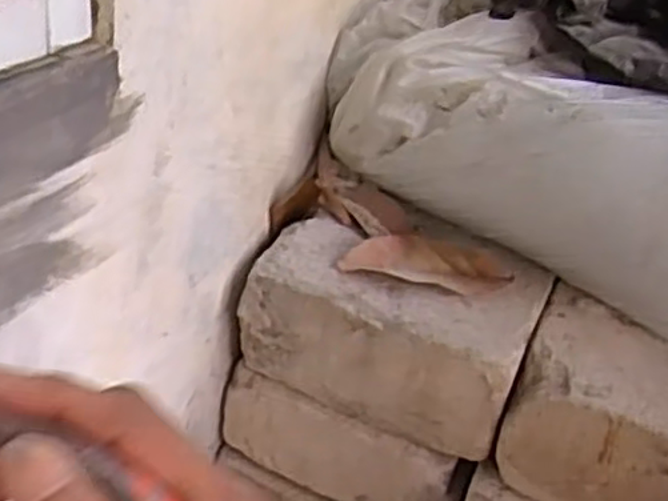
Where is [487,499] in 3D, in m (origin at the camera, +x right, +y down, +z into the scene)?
(0.108, 0.175, 0.597)

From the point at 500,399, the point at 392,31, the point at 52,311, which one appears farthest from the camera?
the point at 392,31

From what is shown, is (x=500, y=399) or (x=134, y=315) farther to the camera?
(x=500, y=399)

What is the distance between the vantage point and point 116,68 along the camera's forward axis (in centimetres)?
41.9

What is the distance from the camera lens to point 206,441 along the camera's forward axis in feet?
2.30

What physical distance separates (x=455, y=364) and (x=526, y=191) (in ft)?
0.42

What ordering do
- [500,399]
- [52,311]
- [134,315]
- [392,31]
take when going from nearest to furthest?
[52,311], [134,315], [500,399], [392,31]

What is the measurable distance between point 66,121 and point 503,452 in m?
0.36

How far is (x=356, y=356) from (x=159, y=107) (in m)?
0.23

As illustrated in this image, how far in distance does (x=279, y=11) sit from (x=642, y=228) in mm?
277

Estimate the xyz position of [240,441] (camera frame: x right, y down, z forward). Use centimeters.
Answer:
(-7.7, 15.7, 70.0)

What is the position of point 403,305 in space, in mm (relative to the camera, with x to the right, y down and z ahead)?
(48, 38, 582)

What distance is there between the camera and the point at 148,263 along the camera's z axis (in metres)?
0.51

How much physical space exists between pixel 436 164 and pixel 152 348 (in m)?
0.24

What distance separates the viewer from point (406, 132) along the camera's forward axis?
2.039ft

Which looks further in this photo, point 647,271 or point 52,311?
point 647,271

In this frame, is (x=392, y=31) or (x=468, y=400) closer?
(x=468, y=400)

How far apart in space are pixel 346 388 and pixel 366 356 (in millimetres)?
39

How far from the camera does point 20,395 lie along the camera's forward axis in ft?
0.83

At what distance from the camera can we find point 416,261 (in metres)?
0.62

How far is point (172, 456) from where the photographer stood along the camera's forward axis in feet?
0.83

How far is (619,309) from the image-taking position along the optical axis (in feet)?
2.00

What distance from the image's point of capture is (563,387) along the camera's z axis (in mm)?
544
